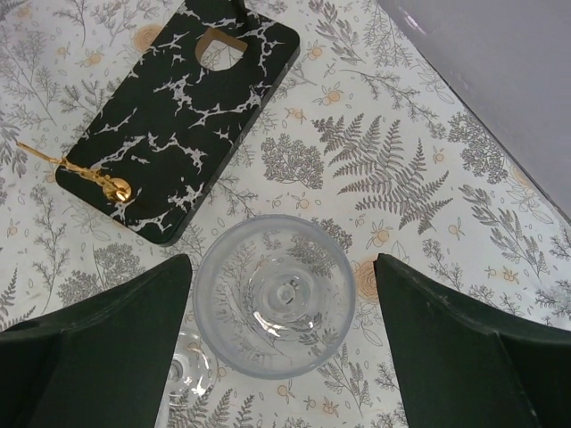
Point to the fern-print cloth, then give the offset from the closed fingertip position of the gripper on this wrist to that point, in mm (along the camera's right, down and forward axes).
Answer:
[419,169], offset (135, -67, 198)

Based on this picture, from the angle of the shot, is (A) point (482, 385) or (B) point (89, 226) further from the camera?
(B) point (89, 226)

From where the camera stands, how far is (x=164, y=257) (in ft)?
1.11

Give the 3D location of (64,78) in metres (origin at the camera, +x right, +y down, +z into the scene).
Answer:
(-0.248, -0.156, 0.389)

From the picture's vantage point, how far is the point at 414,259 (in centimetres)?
32.8

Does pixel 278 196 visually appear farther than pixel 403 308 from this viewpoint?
Yes

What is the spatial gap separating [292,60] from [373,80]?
0.09 meters

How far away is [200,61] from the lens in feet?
1.21

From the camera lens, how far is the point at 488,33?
31.3 cm

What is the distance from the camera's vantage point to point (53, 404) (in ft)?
0.21

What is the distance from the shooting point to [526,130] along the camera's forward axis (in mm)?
333

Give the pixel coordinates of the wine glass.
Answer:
(275, 294)

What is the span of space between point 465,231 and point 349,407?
0.19 m

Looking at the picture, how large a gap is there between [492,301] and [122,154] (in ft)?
1.23

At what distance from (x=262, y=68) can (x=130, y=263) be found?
0.24 m

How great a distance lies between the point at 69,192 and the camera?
1.106ft

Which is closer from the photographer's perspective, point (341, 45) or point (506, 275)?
point (506, 275)

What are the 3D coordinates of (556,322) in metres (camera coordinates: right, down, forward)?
(0.242, 0.093, 0.310)

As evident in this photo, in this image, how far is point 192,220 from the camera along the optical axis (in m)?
0.34
